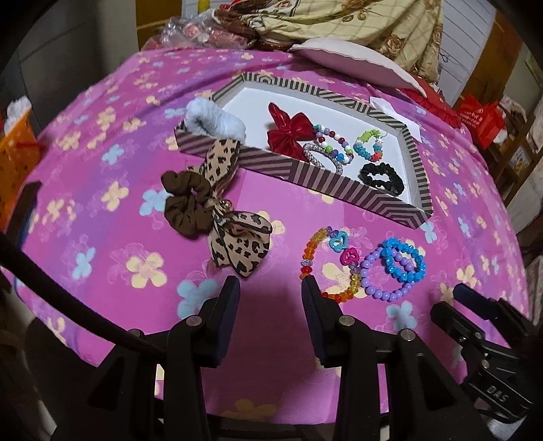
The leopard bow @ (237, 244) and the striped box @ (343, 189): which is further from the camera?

The striped box.

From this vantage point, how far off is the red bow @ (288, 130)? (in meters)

0.250 meters.

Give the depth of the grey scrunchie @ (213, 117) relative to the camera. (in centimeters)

20.6 centimeters.

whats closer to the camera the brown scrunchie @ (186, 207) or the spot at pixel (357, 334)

The spot at pixel (357, 334).

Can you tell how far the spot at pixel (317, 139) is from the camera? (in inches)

11.2 inches.

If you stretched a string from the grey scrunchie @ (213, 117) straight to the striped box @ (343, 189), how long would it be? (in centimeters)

16.6 centimeters.

